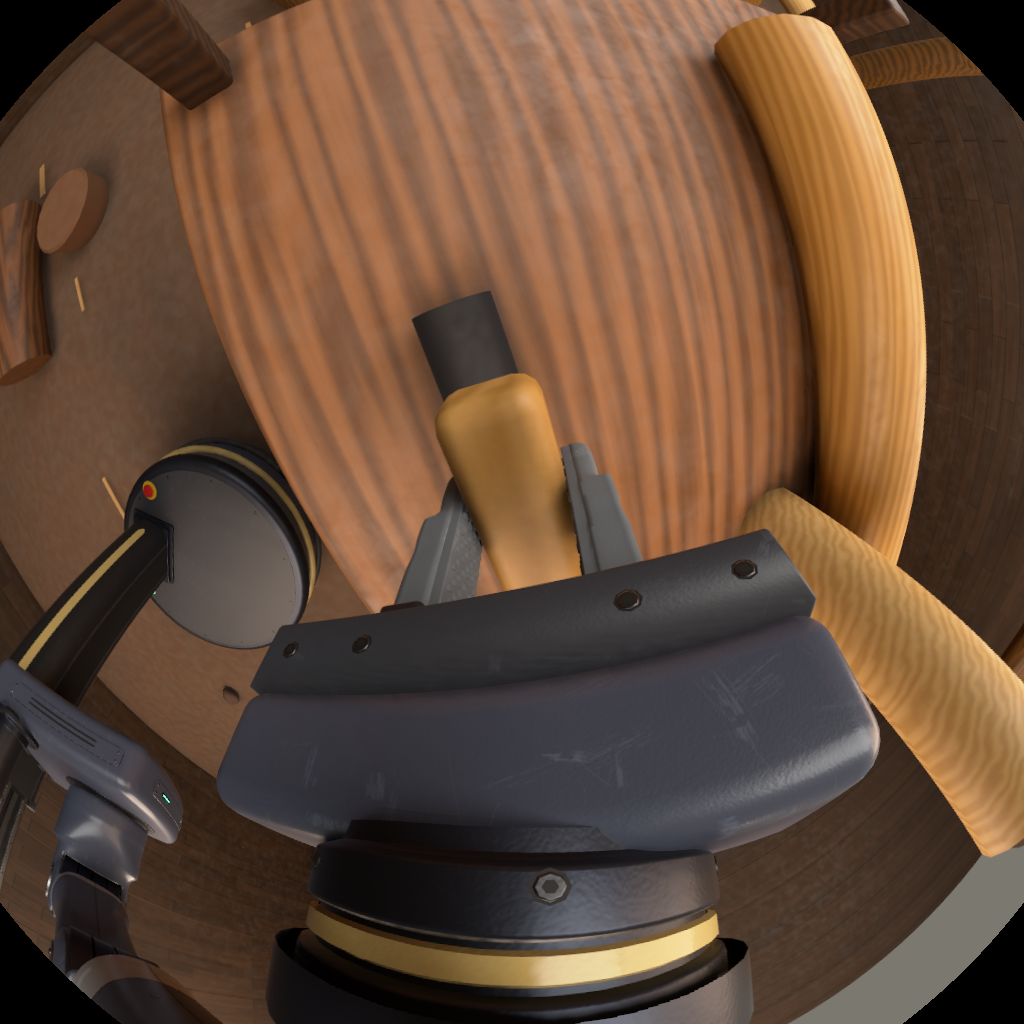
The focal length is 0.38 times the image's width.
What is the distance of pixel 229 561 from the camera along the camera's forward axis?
0.764m

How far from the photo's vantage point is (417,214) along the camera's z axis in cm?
27.9

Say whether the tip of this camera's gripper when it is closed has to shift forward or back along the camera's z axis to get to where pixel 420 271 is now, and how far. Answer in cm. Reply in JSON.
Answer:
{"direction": "forward", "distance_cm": 15.0}

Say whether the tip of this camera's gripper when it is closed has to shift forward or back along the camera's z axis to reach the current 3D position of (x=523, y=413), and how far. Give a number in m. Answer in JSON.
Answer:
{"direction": "back", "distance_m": 0.048}

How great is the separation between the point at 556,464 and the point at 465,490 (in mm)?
30

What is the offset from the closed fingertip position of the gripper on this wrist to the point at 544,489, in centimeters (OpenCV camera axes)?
(0.6, 0.6, -3.5)

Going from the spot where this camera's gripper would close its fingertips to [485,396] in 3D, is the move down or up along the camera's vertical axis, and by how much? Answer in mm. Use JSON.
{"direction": "up", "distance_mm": 20}

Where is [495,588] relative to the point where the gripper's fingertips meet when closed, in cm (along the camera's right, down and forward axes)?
(-2.5, 10.8, 32.2)

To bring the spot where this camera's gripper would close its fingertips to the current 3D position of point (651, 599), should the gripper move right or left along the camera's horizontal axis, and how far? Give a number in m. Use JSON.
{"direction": "right", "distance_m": 0.018}

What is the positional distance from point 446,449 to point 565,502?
0.042m

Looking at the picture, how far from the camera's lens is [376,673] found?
2.44 inches

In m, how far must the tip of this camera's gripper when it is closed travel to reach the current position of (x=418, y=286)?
0.267

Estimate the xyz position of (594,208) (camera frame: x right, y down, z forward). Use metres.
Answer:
(0.083, -0.306, 0.301)

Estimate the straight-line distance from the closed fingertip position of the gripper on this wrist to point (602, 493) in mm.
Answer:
51

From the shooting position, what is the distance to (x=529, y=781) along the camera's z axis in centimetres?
3.9

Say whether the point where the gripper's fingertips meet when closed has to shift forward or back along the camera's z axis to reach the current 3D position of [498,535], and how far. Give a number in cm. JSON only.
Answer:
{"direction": "back", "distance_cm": 2.5}

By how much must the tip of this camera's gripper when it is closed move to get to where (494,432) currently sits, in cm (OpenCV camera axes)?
(-0.9, -1.0, -4.5)

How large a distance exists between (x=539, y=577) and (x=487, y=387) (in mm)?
70

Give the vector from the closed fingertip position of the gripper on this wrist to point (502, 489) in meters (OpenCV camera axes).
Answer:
(-0.007, 0.006, -0.035)

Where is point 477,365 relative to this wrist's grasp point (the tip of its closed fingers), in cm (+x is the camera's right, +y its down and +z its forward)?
(-3.1, -10.2, 13.4)
